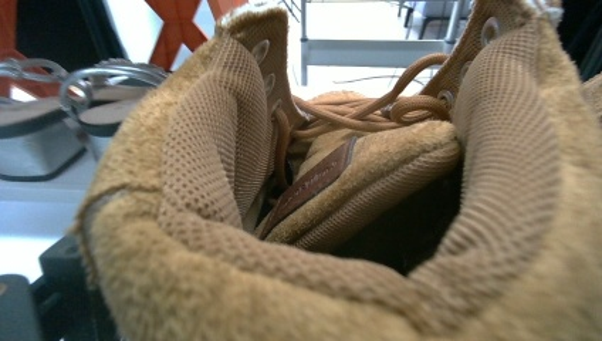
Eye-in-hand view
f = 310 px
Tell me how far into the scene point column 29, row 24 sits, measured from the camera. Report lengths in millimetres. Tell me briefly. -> From the lens, point column 29, row 24 is about 1176 mm away.
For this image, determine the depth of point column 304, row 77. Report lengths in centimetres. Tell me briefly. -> From the viewpoint of this photo, point column 304, row 77 is 175.3 cm away.
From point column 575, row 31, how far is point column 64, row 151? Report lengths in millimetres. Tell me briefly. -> The Euclidean distance from point column 575, row 31 to point column 64, row 151 measures 1467 mm.
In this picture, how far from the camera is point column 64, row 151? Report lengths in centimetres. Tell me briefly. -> Measured from the camera, point column 64, row 151 is 26.7 cm away.
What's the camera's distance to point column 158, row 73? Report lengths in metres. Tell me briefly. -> Relative to the camera, point column 158, row 73 sits at a depth of 0.237 m.
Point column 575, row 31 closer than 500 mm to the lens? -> No
